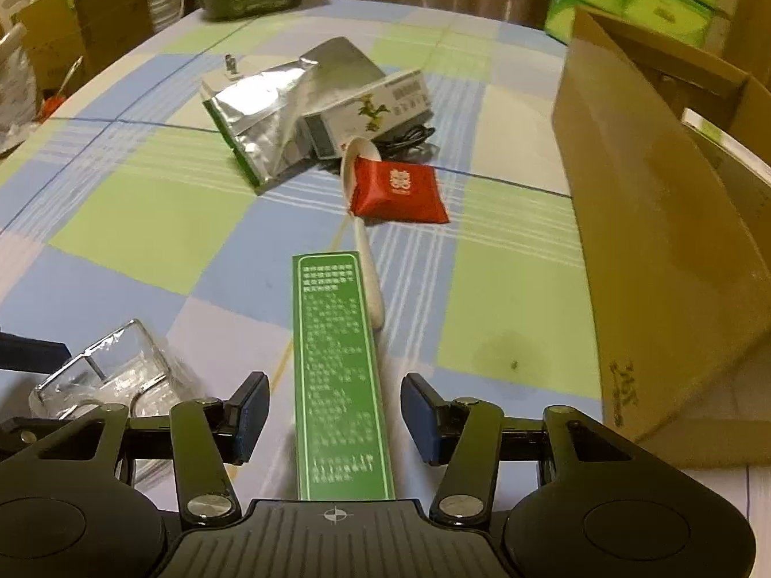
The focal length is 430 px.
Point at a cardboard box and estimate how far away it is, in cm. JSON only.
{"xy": [691, 272], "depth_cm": 12.8}
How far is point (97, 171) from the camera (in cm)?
34.3
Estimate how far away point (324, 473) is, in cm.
11.0
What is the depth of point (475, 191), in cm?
30.5
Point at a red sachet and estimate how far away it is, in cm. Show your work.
Pixel: (398, 191)
Endpoints: (355, 186), (440, 197)
Span in the image = √((440 - 355)² + (197 - 186)²) = 86 px
Real span ≈ 6.0 cm
Depth = focal length × real span / span in the image = 430 × 6.0 / 86 = 30.0 cm
